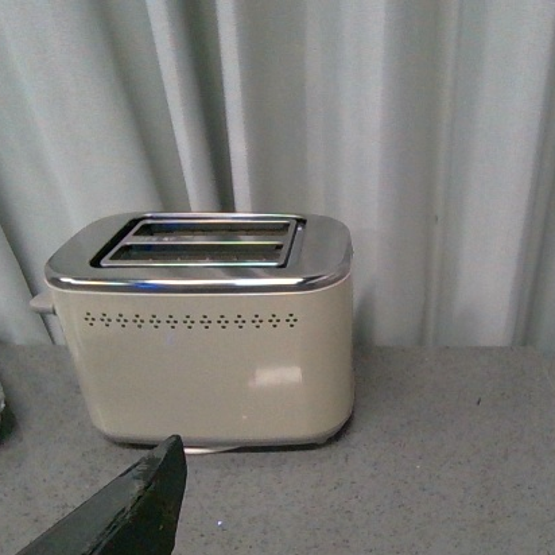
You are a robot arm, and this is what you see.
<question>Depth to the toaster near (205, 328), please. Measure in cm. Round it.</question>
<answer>42 centimetres from the camera.</answer>
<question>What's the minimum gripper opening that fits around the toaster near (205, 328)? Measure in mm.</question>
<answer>Approximately 235 millimetres.</answer>
